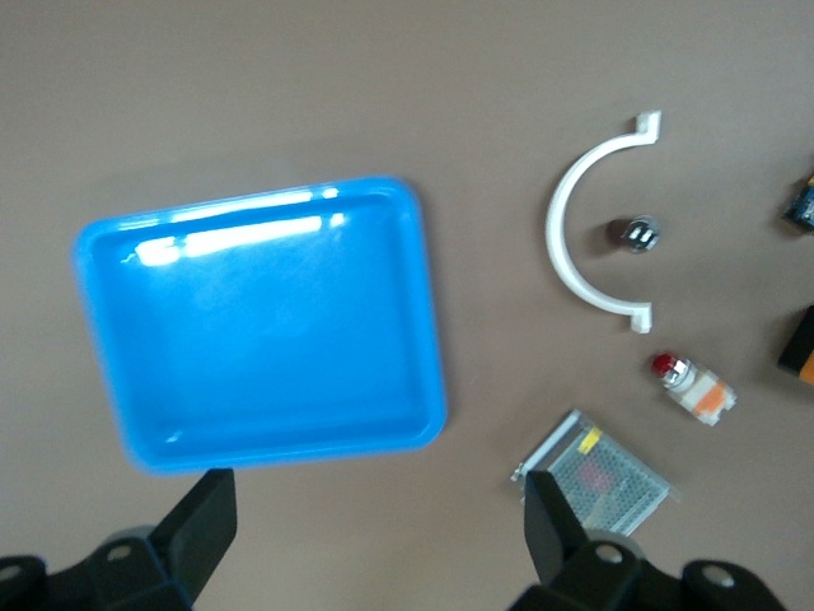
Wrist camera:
Work out how far left or right the blue tray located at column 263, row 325 is from the claw.
=> left 14.1 cm
What's the depth of the blue tray in this frame?
=> 50.4 cm
